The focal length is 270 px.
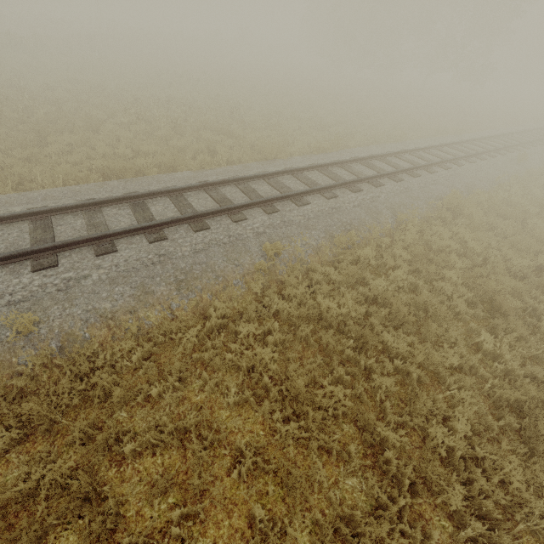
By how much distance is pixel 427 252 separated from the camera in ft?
27.1

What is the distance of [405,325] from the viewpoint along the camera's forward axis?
5.81 metres

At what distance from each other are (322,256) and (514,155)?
16248mm

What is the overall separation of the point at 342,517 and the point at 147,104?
1933cm

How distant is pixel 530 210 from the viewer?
34.8 ft

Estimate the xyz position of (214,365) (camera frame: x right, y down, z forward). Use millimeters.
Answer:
(-995, 1629, 4719)

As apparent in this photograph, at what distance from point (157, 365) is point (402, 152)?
13843 millimetres

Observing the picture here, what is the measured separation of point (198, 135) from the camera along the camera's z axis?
499 inches

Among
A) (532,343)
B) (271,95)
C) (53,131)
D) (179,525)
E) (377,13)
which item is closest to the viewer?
(179,525)

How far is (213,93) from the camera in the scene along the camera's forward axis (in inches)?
777

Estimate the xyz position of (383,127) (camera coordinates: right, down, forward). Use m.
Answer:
(7.58, -9.77, 18.44)

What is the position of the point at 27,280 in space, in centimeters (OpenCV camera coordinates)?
(-457, 17, 509)

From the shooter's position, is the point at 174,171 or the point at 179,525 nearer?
the point at 179,525

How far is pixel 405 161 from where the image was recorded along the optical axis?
12.5 m

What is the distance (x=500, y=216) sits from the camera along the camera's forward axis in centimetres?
1097

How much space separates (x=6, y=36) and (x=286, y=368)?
3442cm

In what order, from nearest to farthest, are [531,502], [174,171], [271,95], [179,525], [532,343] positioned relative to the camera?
1. [179,525]
2. [531,502]
3. [532,343]
4. [174,171]
5. [271,95]

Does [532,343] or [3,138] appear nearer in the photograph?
[532,343]

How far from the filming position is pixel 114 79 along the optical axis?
20.3m

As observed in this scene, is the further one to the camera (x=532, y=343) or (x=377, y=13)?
(x=377, y=13)

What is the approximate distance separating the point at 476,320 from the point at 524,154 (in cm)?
1402

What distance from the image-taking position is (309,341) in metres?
5.50
